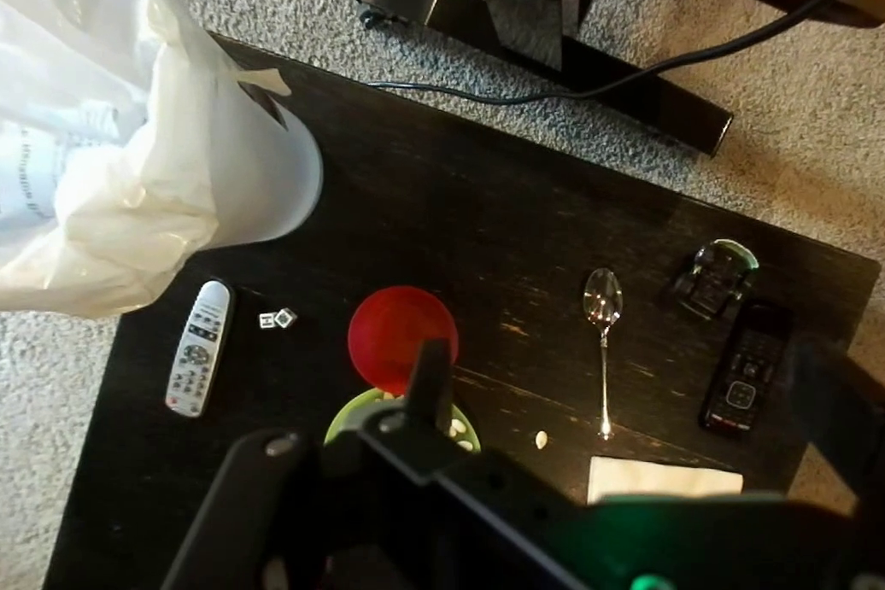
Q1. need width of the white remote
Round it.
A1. about 5 centimeters

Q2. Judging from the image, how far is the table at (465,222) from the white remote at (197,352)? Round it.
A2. about 35 centimeters

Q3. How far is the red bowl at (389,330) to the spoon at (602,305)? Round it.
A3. about 24 centimeters

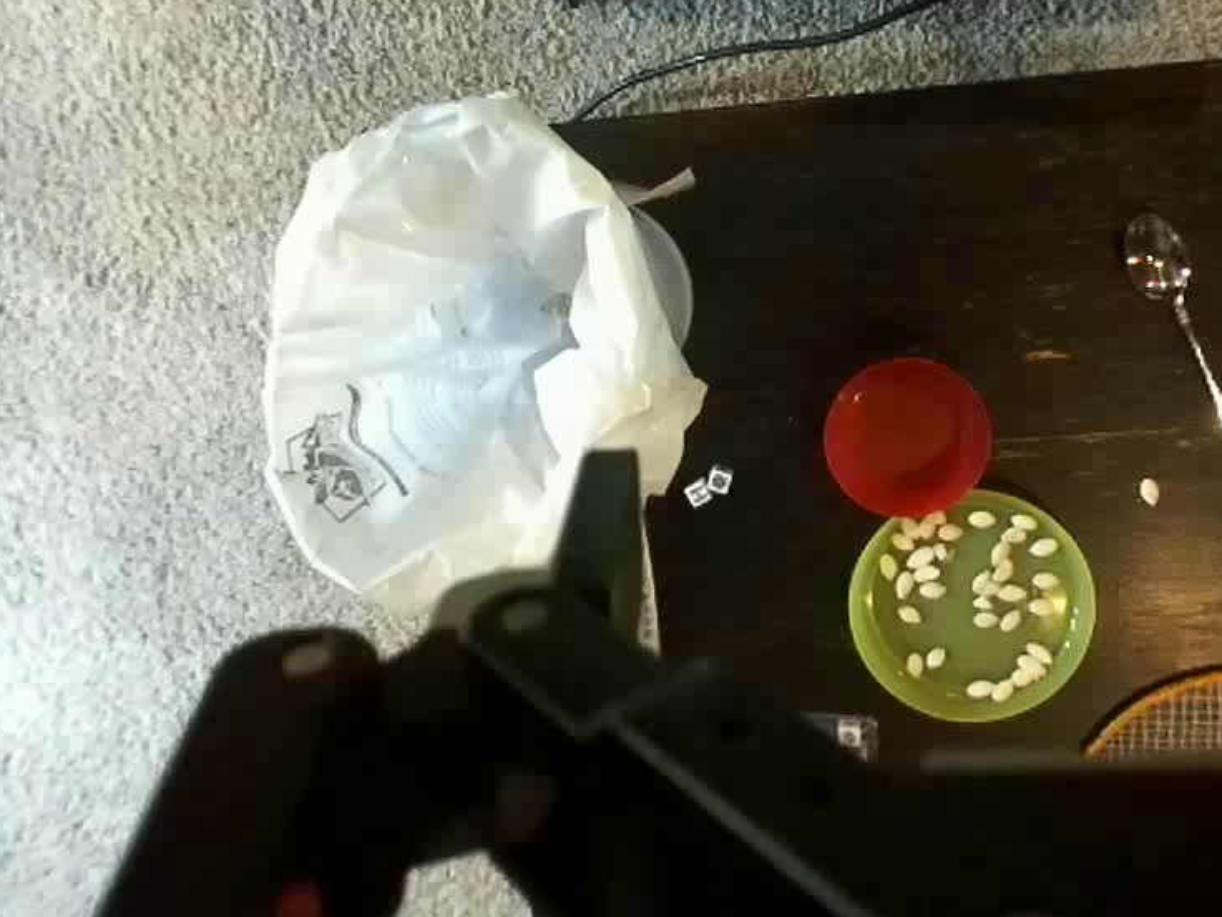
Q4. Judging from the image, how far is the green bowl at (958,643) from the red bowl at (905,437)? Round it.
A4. about 17 centimeters

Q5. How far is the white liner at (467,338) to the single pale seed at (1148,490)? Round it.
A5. about 53 centimeters

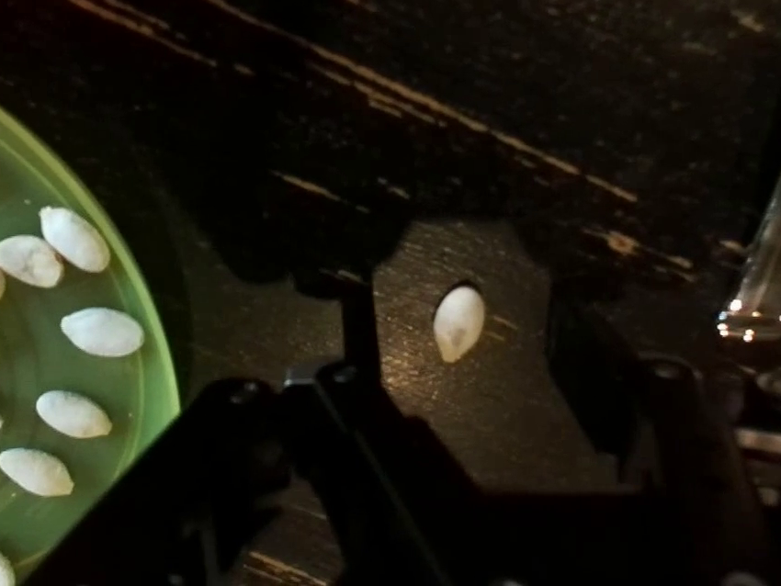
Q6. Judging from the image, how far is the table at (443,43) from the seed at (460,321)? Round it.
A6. about 7 centimeters

